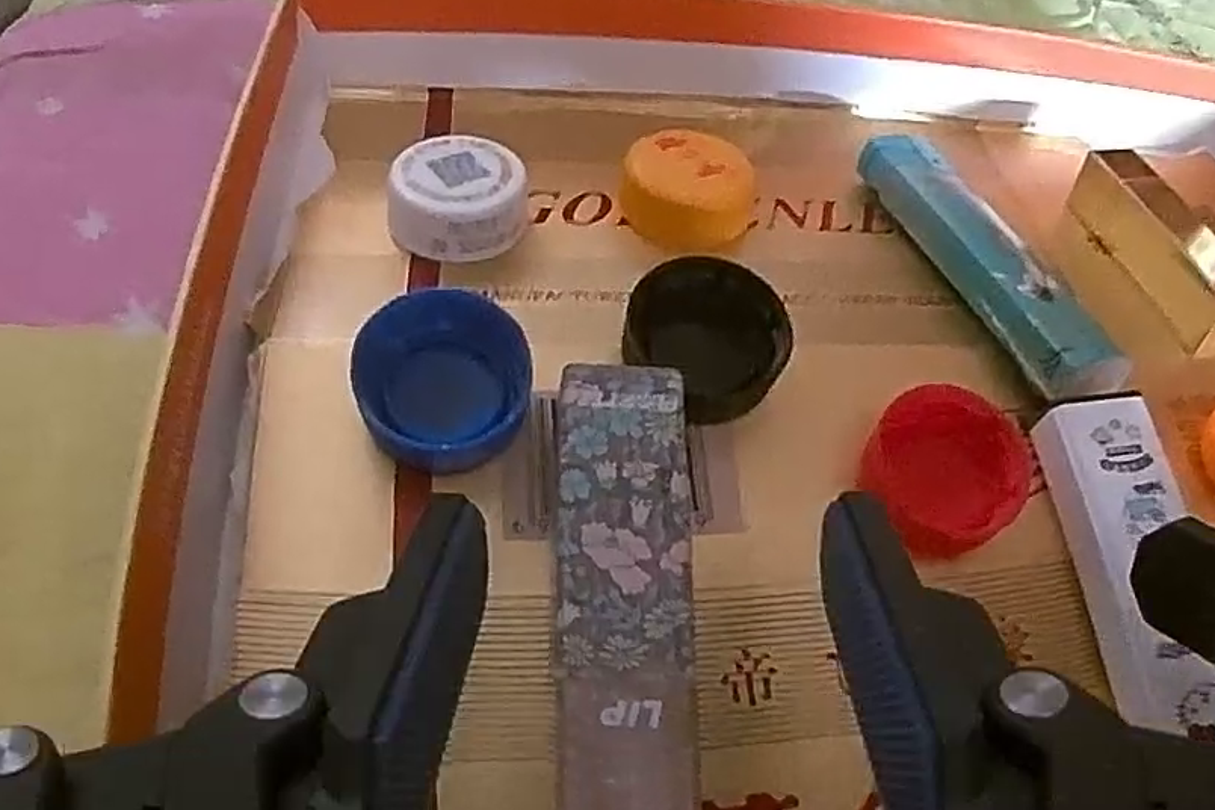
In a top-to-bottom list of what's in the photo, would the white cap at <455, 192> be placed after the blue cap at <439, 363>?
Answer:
no
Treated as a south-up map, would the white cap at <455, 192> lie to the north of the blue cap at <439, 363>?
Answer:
no
